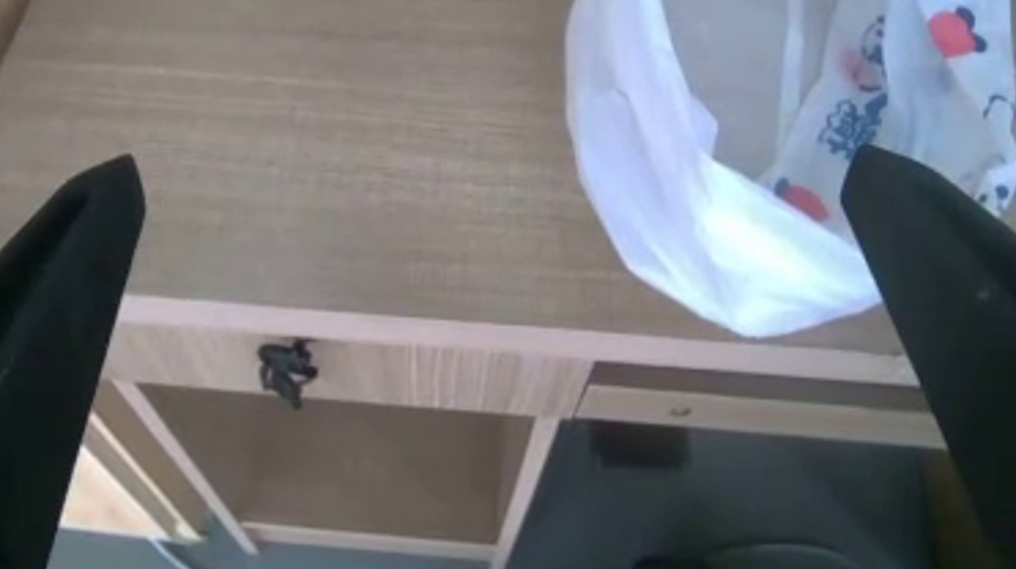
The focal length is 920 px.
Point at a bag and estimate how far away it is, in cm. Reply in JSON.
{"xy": [790, 42], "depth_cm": 46.4}
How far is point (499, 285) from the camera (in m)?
0.392
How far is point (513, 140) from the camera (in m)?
0.436
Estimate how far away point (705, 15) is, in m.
0.477
